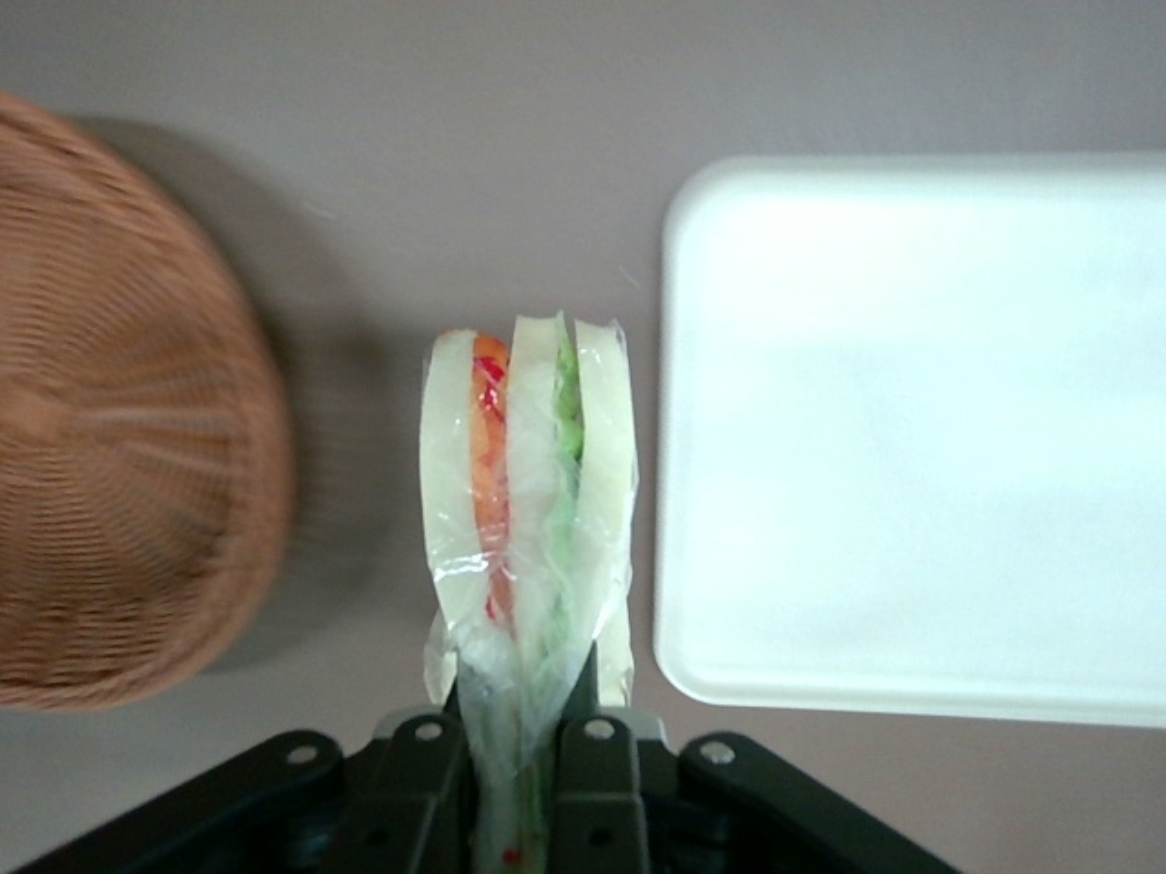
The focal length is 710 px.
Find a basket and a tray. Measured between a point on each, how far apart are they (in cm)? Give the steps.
Basket: pixel (108, 419), depth ≈ 35.2 cm
Tray: pixel (911, 439), depth ≈ 33.7 cm
Difference across the image ≈ 39.6 cm
Depth difference = 35.2 - 33.7 = 1.5 cm
Total distance = sqrt(difference across the image^2 + depth difference^2) = sqrt(39.6^2 + 1.5^2) = 39.6 cm
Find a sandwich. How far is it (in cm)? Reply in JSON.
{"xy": [527, 527], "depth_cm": 14.4}
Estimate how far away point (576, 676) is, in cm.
13.4
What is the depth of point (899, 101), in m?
0.301
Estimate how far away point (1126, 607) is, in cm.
35.2
